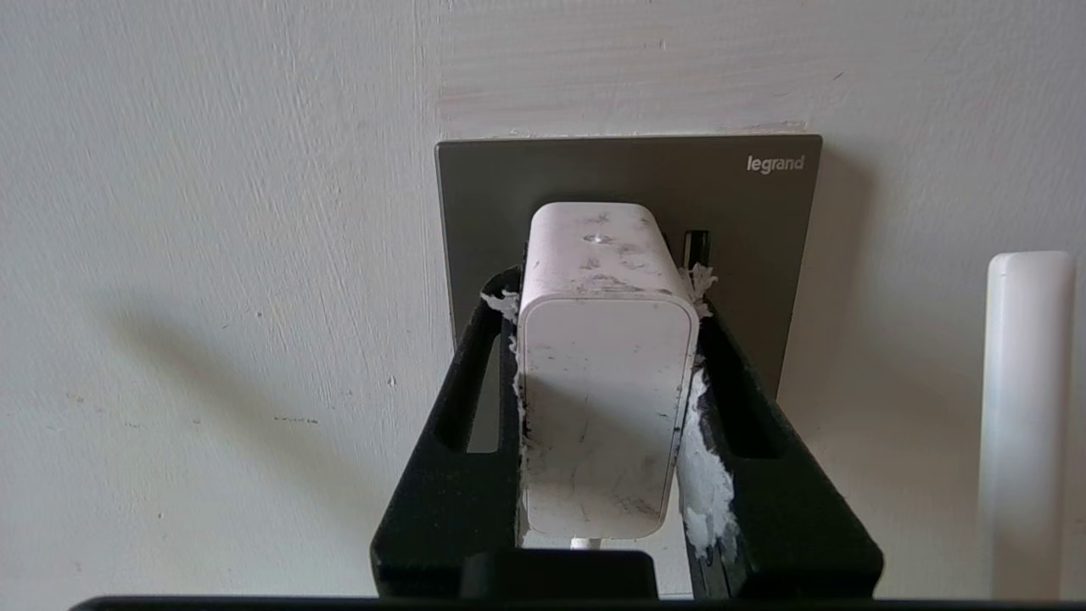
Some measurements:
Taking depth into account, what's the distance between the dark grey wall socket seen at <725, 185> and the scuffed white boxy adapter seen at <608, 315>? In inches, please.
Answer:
2.5in.
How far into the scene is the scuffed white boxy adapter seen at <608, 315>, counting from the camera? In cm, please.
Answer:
9.6cm.
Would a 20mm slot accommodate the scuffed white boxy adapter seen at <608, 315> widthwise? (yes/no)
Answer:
No.
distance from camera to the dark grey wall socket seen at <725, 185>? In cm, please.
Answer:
13.8cm.
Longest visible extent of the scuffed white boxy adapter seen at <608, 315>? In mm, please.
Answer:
75mm.
